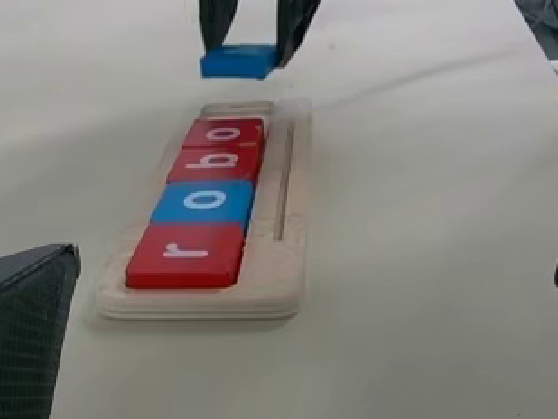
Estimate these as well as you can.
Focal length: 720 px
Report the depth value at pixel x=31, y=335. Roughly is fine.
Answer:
8 cm
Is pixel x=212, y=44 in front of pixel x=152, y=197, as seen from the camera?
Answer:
No
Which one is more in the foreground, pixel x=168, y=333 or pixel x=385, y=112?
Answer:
Pixel x=168, y=333
